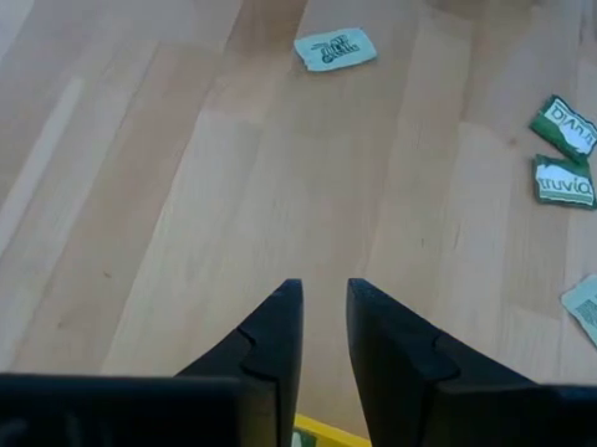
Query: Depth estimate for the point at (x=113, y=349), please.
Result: roughly 22.8cm
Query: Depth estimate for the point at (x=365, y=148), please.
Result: roughly 29.8cm
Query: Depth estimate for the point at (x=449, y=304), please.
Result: roughly 27.4cm
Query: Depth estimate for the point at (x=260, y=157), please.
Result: roughly 28.1cm
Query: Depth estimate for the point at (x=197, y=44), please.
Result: roughly 29.8cm
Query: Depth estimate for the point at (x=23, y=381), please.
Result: roughly 3.4cm
